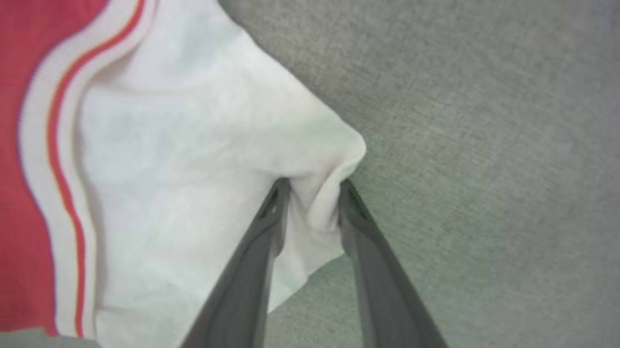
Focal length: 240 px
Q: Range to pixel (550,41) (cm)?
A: 8.1 centimeters
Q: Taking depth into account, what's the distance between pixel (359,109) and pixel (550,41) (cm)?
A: 7.6 centimeters
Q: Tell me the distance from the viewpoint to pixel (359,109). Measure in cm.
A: 8.6 centimeters
